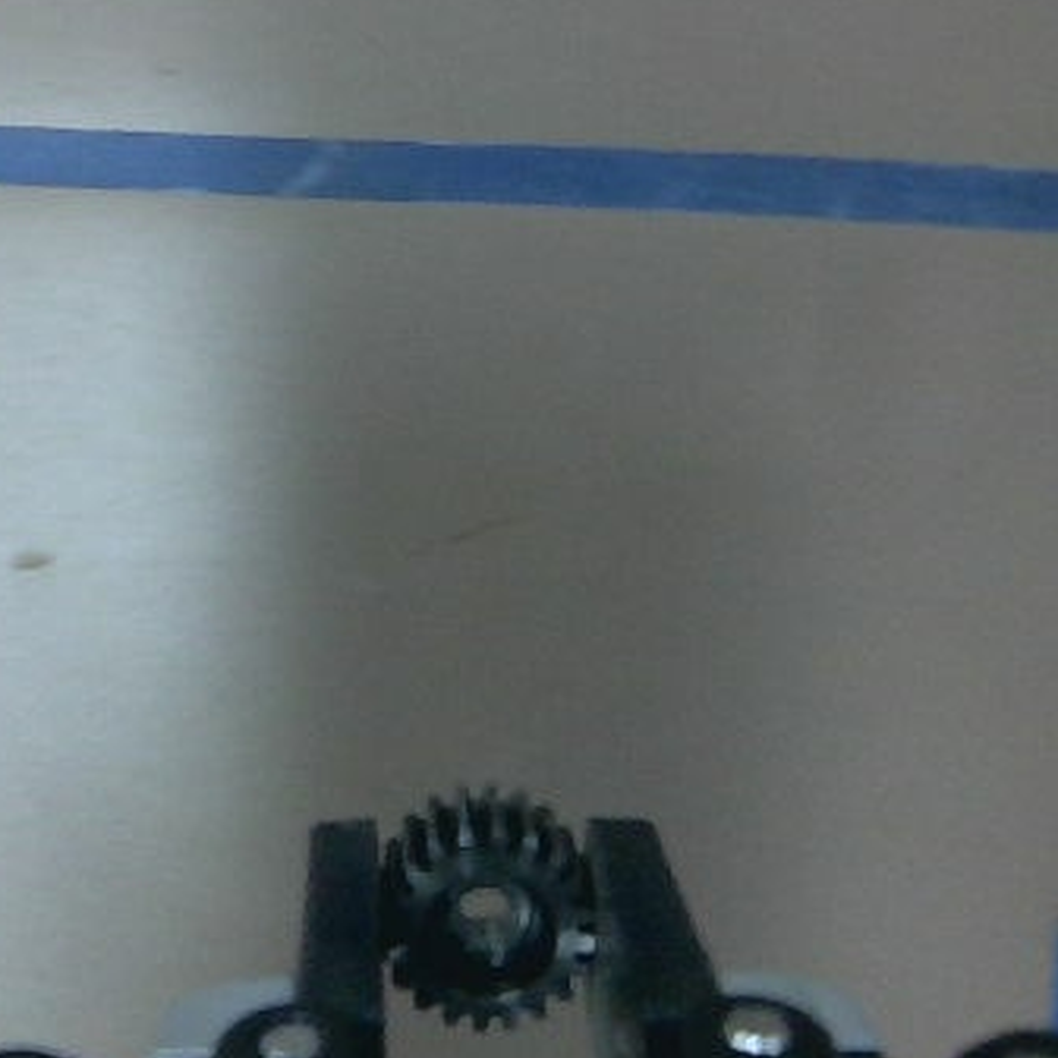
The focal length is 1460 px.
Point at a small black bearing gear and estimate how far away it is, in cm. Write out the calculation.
Pixel: (480, 880)
Opposite edges: (384, 919), (588, 899)
Apparent span = √((588 - 384)² + (919 - 899)²) = 205 px
True span ≈ 2.0 cm
Depth = focal length · true span / apparent span = 1460 · 2.0 / 205 = 14.2 cm
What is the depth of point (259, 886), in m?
0.289
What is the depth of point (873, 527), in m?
0.257
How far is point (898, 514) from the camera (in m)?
0.256
